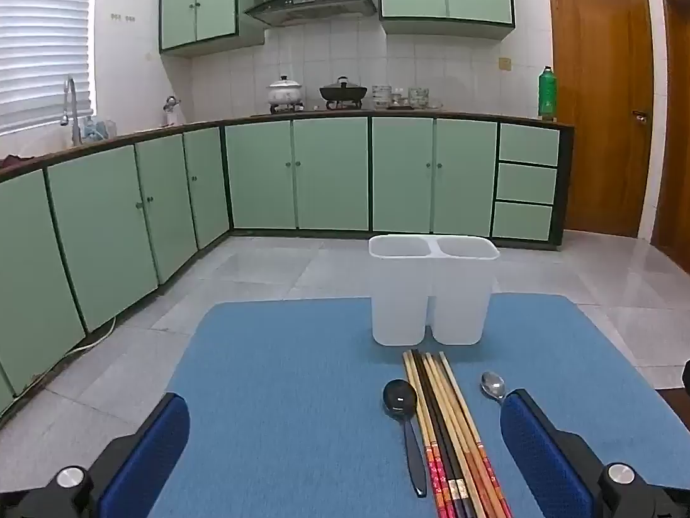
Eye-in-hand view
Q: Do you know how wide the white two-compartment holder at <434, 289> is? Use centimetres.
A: 15 centimeters.
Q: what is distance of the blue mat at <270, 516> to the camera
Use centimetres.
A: 27 centimeters.
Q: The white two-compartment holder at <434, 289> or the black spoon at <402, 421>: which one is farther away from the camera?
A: The white two-compartment holder.
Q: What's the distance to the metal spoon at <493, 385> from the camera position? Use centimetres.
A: 38 centimeters.
